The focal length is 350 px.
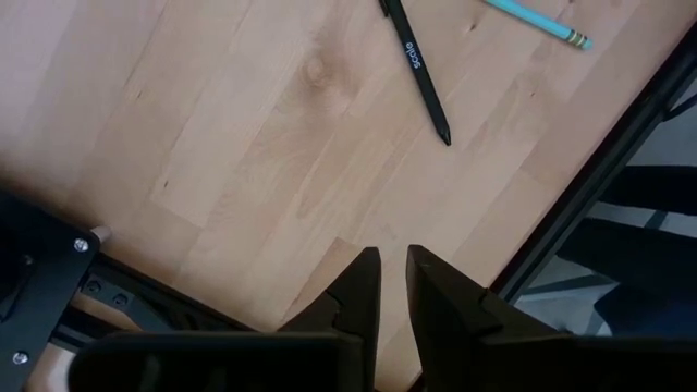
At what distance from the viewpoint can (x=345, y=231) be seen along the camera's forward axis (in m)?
0.290

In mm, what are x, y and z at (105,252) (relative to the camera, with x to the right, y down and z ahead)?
(-196, 41, 277)

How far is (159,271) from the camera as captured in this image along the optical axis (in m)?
0.285

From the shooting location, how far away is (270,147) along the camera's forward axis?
268mm

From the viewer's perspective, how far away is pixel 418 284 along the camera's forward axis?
0.083 meters

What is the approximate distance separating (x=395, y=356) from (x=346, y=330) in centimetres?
29.8

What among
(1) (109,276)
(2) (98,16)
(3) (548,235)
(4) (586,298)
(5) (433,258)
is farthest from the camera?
(4) (586,298)

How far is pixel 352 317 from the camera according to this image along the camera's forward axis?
0.063 meters

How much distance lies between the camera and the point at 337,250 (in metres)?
0.294

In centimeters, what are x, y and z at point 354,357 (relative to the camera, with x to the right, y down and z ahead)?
(0.0, 2.3, 5.1)

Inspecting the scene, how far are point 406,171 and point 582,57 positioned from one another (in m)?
0.161

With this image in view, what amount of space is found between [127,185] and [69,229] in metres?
0.047

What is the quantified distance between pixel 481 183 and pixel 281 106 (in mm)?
171

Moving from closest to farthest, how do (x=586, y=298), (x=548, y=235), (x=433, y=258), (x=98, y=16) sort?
(x=433, y=258), (x=98, y=16), (x=548, y=235), (x=586, y=298)

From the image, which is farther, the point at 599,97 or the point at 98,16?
the point at 599,97

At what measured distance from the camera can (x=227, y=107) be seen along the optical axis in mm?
258

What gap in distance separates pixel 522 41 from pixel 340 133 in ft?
0.503

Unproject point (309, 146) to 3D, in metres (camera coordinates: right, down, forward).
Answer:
(-0.032, -0.041, 0.270)

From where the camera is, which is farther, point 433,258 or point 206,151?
point 206,151

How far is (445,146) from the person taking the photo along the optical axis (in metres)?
0.279

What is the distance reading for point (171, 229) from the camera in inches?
10.92

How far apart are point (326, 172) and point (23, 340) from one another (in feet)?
0.854
